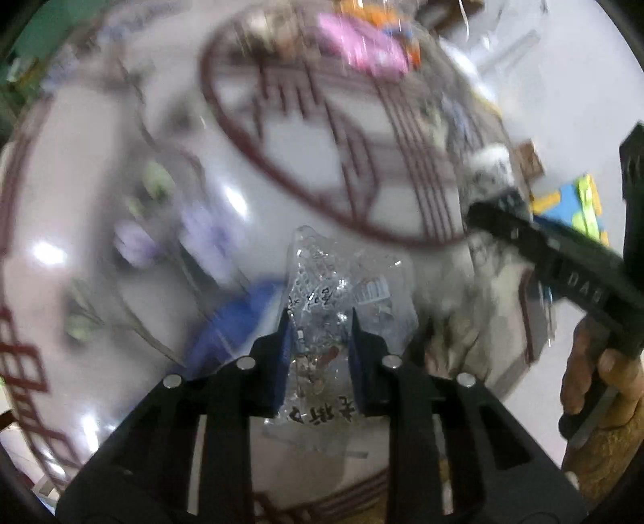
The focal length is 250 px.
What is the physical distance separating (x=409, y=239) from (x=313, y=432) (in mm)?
169

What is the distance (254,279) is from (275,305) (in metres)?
0.021

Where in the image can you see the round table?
(100, 181)

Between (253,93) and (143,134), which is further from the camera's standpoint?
(253,93)

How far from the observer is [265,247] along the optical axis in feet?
0.522

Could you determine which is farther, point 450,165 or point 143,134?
point 450,165

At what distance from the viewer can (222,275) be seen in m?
0.145

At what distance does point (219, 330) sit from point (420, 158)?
0.251m

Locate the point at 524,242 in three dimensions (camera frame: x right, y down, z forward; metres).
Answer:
(0.110, -0.006, 0.101)

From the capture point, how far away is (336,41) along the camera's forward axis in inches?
8.32

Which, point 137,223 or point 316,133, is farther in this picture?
point 316,133

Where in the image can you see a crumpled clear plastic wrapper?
(342, 274)

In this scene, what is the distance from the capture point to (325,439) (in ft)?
0.341

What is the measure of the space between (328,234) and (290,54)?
17.7 cm

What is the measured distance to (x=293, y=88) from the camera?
7.73 inches

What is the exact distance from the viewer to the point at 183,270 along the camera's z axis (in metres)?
0.136

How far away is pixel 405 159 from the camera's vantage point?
23.0 centimetres

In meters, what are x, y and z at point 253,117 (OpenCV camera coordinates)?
(-0.055, -0.110, 0.174)

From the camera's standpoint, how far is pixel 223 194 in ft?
0.507
